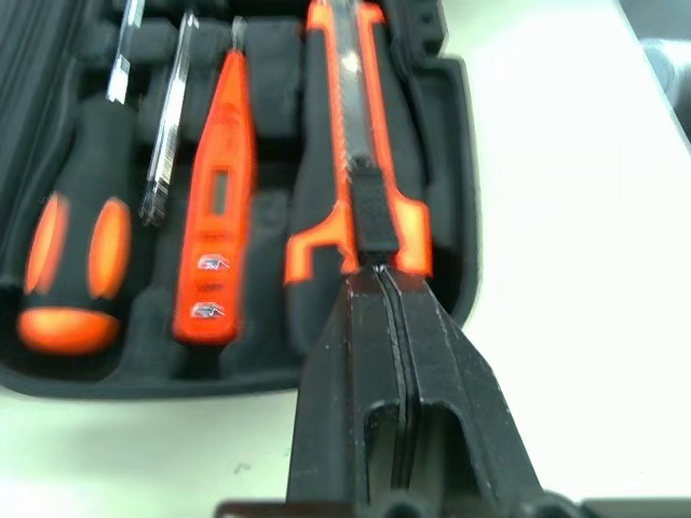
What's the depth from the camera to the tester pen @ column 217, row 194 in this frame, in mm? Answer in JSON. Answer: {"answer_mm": 130}
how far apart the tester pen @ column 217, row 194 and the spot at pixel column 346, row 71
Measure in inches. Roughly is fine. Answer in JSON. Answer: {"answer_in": 2}
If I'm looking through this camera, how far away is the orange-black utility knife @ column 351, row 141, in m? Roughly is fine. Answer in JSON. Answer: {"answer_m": 0.13}
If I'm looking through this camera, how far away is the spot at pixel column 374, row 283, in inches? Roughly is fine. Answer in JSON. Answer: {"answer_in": 3}
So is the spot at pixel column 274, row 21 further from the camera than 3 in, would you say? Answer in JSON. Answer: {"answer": true}
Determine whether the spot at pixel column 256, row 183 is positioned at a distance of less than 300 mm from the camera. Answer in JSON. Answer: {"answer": true}
